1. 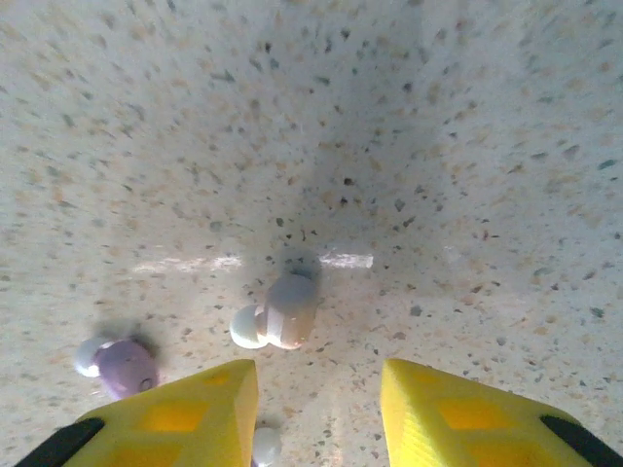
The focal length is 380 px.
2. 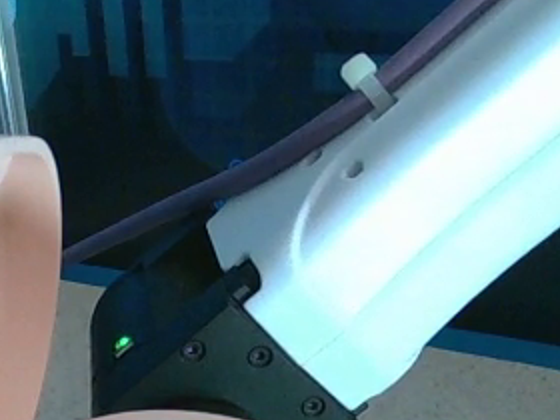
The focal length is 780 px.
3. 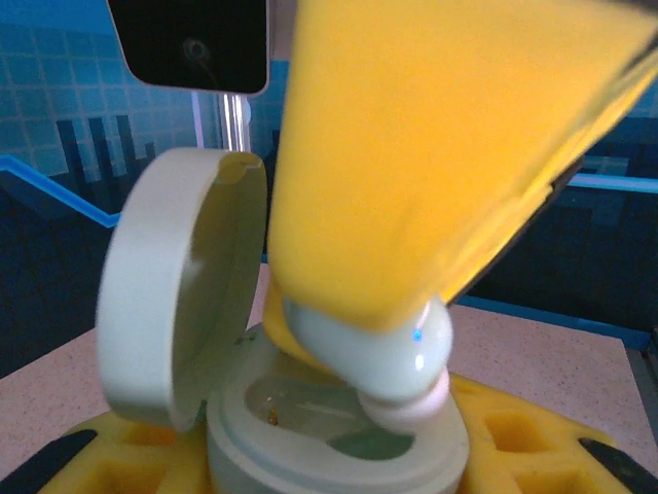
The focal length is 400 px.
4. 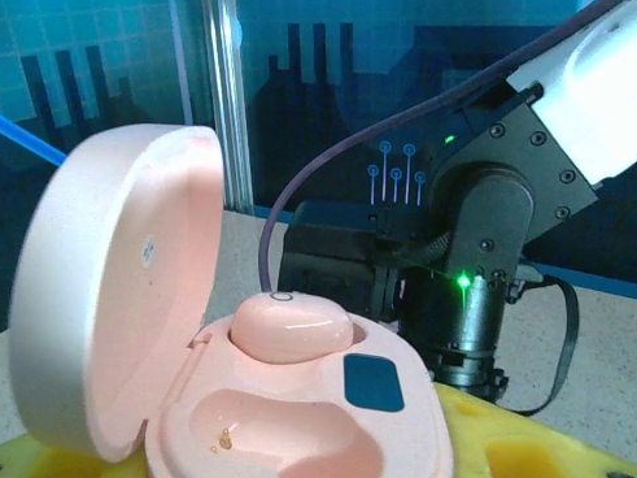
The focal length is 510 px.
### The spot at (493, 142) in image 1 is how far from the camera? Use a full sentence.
The estimated depth of the spot at (493, 142) in image 1 from the camera is 88 millimeters.

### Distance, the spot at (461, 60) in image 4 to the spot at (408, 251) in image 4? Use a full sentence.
From the spot at (461, 60) in image 4 to the spot at (408, 251) in image 4 it is 468 millimeters.

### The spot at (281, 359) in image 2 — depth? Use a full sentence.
The spot at (281, 359) in image 2 lies at roughly 196 millimeters from the camera.

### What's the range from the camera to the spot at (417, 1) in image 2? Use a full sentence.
The camera is separated from the spot at (417, 1) in image 2 by 672 millimeters.

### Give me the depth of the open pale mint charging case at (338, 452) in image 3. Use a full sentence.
Relative to the camera, the open pale mint charging case at (338, 452) in image 3 sits at a depth of 48 millimeters.

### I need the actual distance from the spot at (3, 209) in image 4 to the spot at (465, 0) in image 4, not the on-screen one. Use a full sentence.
Taking depth into account, the spot at (3, 209) in image 4 and the spot at (465, 0) in image 4 are 596 millimeters apart.

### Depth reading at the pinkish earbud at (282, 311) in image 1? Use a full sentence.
The camera is separated from the pinkish earbud at (282, 311) in image 1 by 98 millimeters.

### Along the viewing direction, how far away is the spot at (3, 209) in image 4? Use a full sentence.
The distance between the camera and the spot at (3, 209) in image 4 comes out to 554 millimeters.

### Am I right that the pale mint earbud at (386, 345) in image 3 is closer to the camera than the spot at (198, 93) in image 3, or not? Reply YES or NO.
YES.

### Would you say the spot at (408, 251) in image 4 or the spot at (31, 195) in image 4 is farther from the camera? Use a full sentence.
Measured from the camera, the farther of the spot at (408, 251) in image 4 and the spot at (31, 195) in image 4 is the spot at (31, 195) in image 4.

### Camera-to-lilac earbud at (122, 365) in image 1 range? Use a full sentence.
The lilac earbud at (122, 365) in image 1 has a depth from the camera of 116 millimeters.

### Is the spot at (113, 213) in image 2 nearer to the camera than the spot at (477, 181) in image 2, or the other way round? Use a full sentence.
Of the spot at (113, 213) in image 2 and the spot at (477, 181) in image 2, the one nearer the lens is the spot at (477, 181) in image 2.

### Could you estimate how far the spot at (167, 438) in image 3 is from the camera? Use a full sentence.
The spot at (167, 438) in image 3 sits 62 millimeters from the camera.

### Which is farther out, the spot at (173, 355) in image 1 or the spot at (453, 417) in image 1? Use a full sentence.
Checking the spot at (173, 355) in image 1 against the spot at (453, 417) in image 1, the farther from the camera turns out to be the spot at (173, 355) in image 1.

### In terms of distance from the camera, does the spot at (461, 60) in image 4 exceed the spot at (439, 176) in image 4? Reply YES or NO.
YES.

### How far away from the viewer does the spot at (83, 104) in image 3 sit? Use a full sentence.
The spot at (83, 104) in image 3 is at a depth of 534 millimeters.

